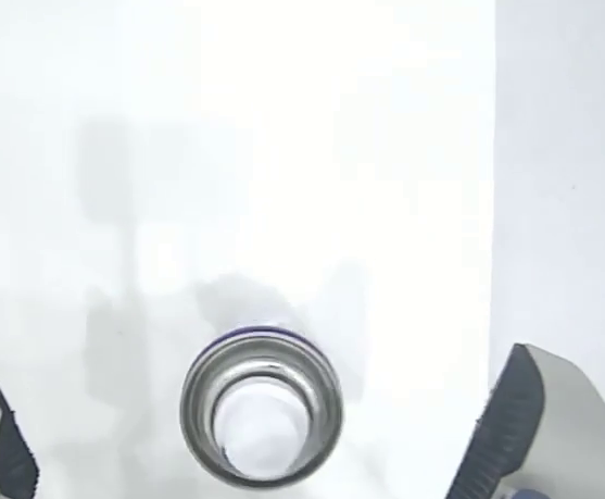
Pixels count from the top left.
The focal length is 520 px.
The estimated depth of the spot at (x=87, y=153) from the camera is 9 in.
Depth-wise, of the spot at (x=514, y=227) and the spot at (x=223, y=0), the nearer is the spot at (x=223, y=0).
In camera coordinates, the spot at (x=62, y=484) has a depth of 9 in.
